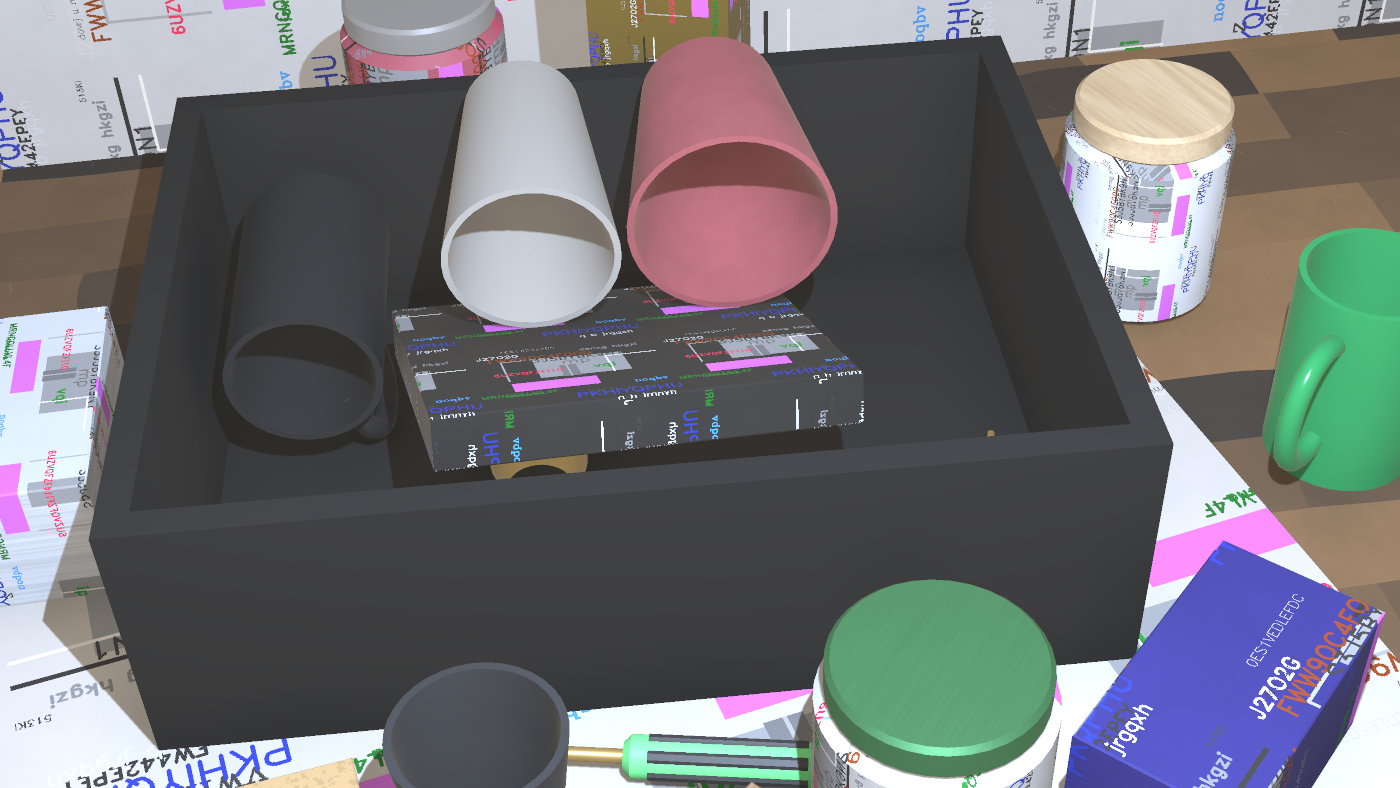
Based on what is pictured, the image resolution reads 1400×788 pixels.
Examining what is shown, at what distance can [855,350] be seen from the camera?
37.37 inches

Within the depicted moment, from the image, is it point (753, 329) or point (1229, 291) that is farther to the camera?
point (1229, 291)

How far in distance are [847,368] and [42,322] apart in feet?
1.234

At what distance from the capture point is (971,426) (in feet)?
2.968

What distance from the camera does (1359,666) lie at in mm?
725

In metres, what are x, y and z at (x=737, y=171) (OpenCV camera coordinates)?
(0.018, -0.105, 0.914)

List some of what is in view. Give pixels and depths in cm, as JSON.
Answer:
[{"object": "jar", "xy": [935, 693], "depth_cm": 65.4}]

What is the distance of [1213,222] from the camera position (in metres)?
0.932

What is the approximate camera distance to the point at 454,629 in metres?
0.747

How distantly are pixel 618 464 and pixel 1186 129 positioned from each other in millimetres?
306

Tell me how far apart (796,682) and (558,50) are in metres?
0.637

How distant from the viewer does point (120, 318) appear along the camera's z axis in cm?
99.0

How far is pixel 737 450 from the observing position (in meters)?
0.897

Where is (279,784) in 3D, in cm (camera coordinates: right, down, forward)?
(-16.0, 14.9, 73.6)

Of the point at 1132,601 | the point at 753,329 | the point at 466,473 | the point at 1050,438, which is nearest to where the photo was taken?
the point at 1050,438

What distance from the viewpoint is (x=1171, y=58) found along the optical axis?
1153 millimetres

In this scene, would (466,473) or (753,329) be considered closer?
(753,329)

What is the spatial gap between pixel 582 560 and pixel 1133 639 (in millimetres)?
233
